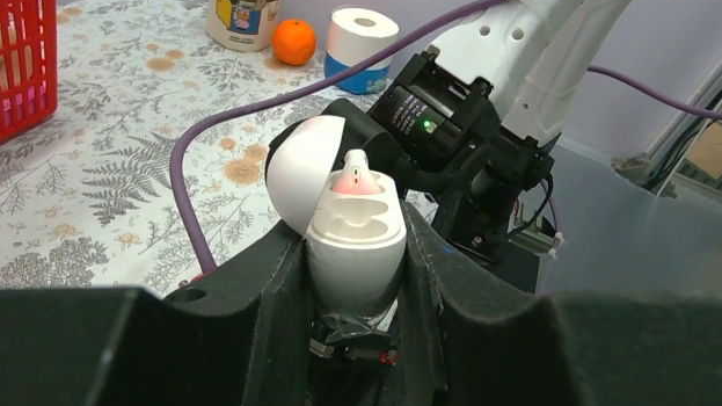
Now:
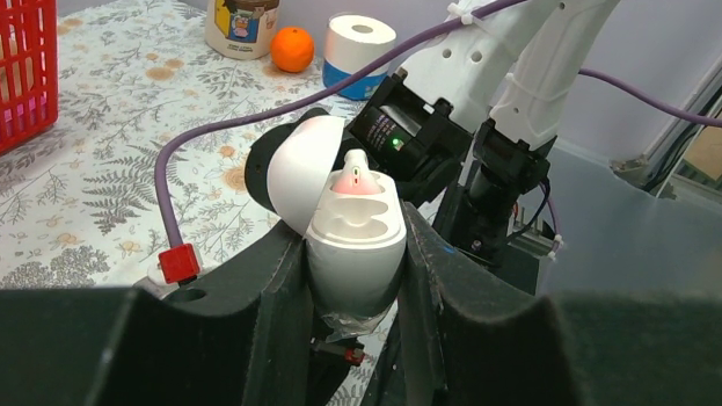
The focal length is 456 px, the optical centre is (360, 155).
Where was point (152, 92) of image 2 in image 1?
[152, 83]
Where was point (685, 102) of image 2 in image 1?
[690, 99]
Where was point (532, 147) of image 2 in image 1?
[540, 144]
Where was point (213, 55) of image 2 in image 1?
[214, 46]
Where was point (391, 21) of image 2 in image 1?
[393, 15]
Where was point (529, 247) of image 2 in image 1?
[529, 244]
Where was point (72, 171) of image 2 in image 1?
[71, 161]
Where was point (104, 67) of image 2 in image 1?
[104, 57]
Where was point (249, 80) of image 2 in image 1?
[250, 72]
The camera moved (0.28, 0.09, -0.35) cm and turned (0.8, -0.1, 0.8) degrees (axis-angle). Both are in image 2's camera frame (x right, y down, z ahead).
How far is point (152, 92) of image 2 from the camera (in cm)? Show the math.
Match in image 1: (152, 83)
Lens distortion: small
Without the rotation = (152, 83) rotated by (-0.8, 0.1, -0.8) degrees = (152, 92)
Disparity in x = 152 − 152 = 0 px, too small to triangulate
Depth ≈ 65.9 cm
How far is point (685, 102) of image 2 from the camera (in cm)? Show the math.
Match in image 1: (690, 99)
Lens distortion: small
Without the rotation = (690, 99) rotated by (-0.8, 0.1, -0.8) degrees = (690, 101)
Disparity in x = 690 − 685 = 5 px, too small to triangulate
Depth ≈ 71.3 cm
